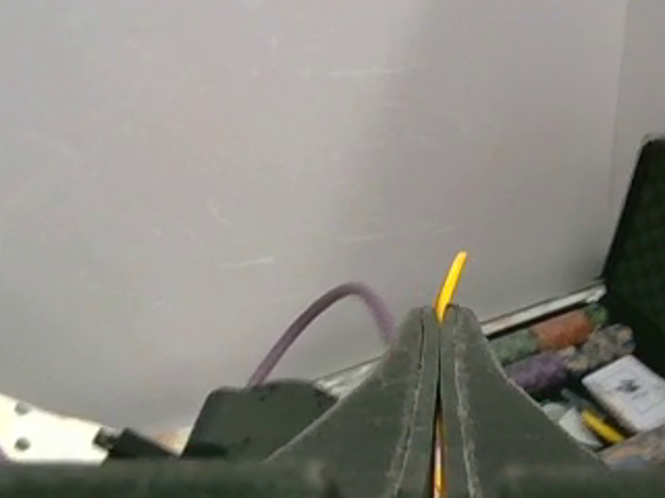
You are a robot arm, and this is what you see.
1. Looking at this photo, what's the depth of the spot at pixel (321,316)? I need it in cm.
Roughly 95 cm from the viewpoint.
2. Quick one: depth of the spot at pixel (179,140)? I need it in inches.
About 31 in.
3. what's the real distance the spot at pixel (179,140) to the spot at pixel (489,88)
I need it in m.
0.33 m
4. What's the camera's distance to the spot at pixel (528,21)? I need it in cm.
That's 85 cm.
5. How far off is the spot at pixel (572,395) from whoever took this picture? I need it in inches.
32 in, roughly.
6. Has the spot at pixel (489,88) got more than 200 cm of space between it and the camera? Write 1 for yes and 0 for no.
0
